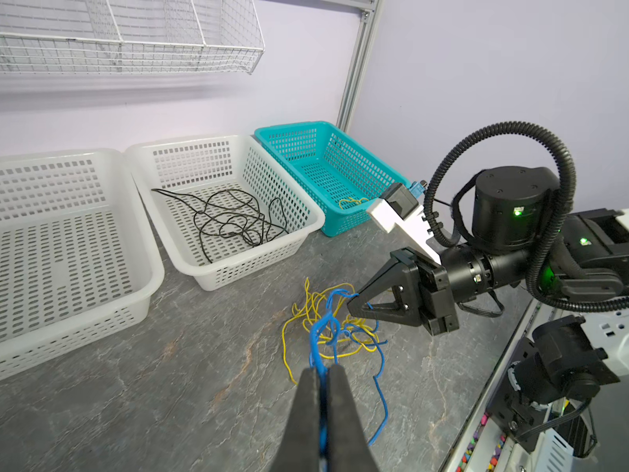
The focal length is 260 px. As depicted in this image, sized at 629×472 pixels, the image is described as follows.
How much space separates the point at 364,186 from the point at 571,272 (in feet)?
1.751

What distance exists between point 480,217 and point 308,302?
313mm

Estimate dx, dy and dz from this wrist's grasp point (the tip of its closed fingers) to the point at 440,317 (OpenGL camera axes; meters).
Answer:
(0.126, -0.027, -0.172)

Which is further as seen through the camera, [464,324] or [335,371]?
[464,324]

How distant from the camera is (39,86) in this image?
0.436 metres

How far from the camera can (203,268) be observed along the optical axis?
1.209 ft

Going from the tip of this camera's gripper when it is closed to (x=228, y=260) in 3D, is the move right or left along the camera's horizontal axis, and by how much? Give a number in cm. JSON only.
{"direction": "left", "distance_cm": 12.3}

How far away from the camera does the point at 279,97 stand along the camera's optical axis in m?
0.738

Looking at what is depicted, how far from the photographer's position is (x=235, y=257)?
388 millimetres

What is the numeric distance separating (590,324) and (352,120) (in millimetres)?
798

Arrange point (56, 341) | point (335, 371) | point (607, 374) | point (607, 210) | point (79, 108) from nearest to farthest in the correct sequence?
point (335, 371), point (607, 210), point (56, 341), point (607, 374), point (79, 108)

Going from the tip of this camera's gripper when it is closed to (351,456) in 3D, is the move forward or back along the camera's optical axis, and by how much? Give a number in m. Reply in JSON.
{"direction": "back", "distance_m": 0.036}

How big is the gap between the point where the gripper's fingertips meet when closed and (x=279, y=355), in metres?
0.347

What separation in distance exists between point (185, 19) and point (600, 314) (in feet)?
2.633

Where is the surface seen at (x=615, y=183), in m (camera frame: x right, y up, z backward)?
(0.599, 0.097, -0.518)

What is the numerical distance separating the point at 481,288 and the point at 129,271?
0.523 metres

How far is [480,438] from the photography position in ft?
1.294

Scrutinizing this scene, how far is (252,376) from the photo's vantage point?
387mm

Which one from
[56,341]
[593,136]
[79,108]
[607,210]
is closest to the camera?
[607,210]

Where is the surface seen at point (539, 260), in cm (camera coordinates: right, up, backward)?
(22.3, -2.3, -26.0)

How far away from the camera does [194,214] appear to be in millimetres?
530

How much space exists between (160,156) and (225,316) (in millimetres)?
352

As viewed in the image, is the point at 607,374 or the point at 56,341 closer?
the point at 56,341

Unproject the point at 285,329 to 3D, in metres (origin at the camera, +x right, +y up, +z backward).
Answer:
(-0.048, -0.145, -0.446)

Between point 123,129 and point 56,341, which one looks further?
point 123,129

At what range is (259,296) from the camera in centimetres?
47.6

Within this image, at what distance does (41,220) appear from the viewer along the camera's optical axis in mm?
486
